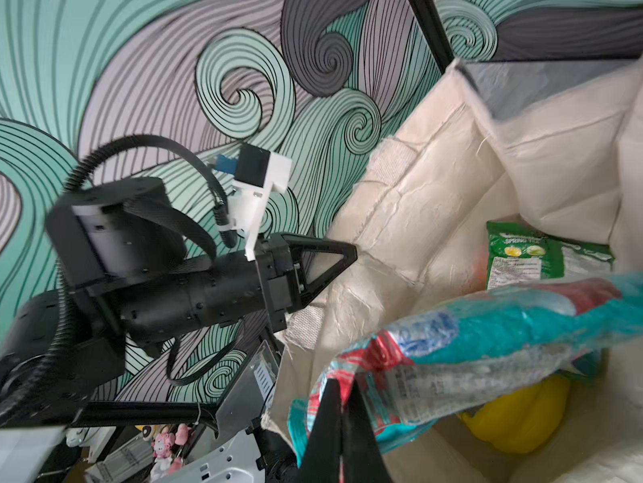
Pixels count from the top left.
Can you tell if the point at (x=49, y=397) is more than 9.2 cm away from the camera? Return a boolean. True
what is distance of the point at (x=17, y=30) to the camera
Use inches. 13.7 in
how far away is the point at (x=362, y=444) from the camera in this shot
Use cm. 6.4 cm
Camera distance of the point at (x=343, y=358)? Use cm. 9.3 cm
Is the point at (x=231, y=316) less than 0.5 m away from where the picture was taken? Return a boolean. True
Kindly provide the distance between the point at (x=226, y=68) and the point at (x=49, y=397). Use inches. 17.9 in
